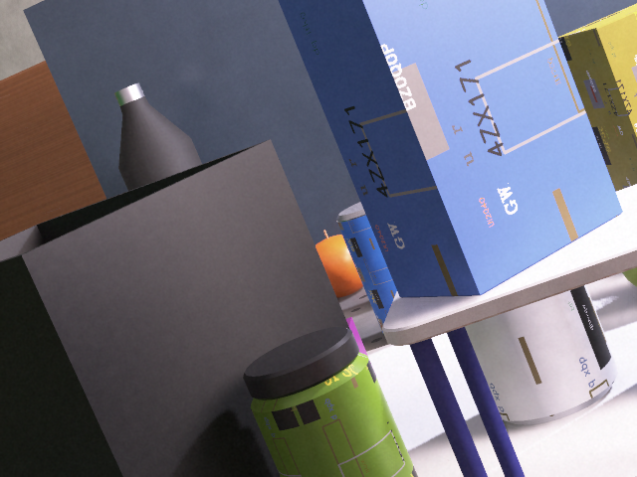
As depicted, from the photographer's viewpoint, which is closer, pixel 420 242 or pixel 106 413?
pixel 420 242

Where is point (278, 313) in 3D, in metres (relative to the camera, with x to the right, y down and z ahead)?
(-0.025, 0.047, 0.710)

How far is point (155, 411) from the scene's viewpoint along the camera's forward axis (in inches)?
25.01

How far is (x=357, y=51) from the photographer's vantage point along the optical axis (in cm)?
47.1

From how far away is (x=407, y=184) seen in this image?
48.2cm

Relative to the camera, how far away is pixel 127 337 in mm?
631

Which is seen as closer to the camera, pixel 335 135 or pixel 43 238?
pixel 335 135

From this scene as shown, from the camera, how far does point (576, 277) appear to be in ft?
1.490

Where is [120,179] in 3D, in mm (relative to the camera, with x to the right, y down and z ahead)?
(-243, -73, 1387)

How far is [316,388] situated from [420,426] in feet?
0.564

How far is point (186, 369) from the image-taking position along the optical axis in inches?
25.78

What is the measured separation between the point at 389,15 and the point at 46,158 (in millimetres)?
1368

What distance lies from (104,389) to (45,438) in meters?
0.067

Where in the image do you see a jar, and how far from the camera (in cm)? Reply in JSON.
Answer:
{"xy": [325, 409], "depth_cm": 61.7}

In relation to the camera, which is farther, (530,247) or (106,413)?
(106,413)

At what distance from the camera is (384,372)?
3.046 feet

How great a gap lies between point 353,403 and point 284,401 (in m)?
0.038

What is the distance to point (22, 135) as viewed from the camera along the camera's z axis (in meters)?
1.748
